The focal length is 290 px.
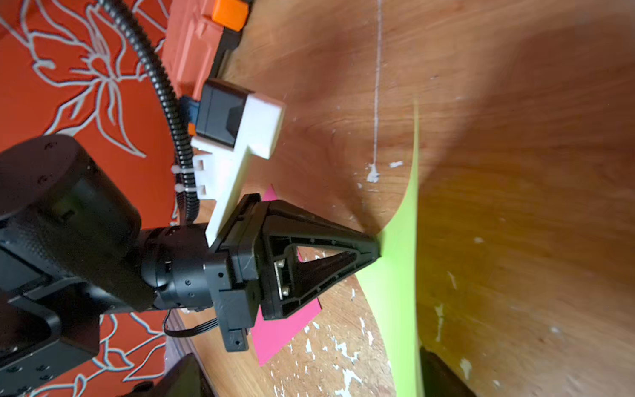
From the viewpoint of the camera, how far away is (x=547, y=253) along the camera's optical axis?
134 millimetres

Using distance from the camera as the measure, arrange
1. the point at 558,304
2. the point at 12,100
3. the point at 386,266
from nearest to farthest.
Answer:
the point at 558,304 < the point at 386,266 < the point at 12,100

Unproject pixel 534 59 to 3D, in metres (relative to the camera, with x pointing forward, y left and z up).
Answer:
(0.143, -0.104, 0.062)

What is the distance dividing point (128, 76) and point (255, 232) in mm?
629

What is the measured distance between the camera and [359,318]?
0.218m

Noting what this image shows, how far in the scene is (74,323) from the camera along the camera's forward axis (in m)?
0.175

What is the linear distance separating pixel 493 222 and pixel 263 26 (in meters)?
0.337

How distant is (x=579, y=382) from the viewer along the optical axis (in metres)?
0.123

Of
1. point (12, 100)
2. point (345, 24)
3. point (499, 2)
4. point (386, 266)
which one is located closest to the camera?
point (499, 2)

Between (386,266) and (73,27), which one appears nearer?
(386,266)

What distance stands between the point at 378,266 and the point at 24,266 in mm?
206

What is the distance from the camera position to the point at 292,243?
18.3cm

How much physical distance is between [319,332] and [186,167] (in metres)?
0.172

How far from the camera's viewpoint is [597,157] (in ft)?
0.405

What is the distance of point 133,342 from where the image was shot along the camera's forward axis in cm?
67.0

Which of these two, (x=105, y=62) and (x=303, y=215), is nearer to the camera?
(x=303, y=215)

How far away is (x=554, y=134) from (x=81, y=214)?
23.7 cm

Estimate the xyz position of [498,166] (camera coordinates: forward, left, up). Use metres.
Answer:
(0.152, -0.093, 0.015)

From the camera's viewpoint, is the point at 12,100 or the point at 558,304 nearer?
the point at 558,304

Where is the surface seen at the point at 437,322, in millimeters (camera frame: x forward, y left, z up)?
(171, -71, -69)

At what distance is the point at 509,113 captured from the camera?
149 mm

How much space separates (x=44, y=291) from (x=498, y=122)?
259mm

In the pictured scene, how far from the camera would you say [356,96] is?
23.3 centimetres
